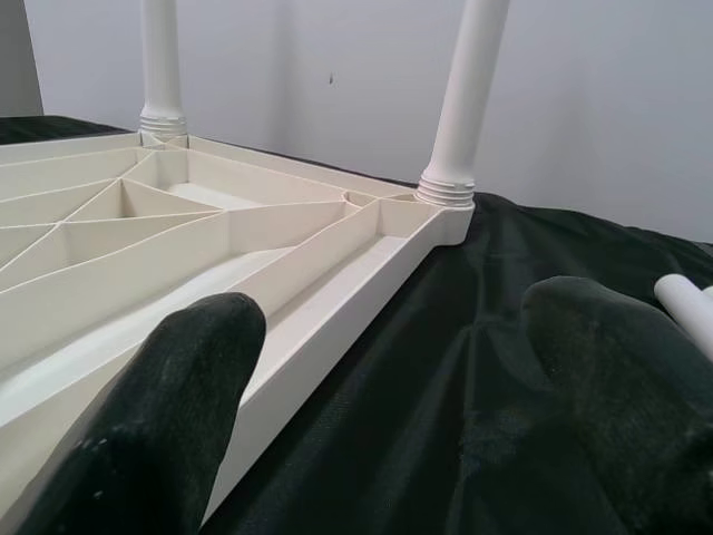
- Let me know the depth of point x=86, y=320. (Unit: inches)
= 8.9
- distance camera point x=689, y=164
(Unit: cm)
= 51.0
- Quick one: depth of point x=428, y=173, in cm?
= 39.8
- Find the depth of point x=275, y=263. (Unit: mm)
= 252
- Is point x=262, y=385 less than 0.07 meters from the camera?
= no
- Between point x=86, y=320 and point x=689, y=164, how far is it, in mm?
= 605
